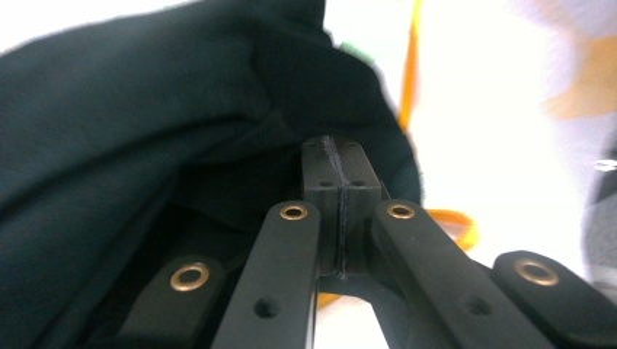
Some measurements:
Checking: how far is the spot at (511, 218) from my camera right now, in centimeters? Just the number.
15.7
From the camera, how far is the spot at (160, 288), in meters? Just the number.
0.057
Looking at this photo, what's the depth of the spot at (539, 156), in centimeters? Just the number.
17.9
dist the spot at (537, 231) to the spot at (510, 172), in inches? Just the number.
1.4
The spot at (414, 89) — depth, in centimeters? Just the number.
21.2
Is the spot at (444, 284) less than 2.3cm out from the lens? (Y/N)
N
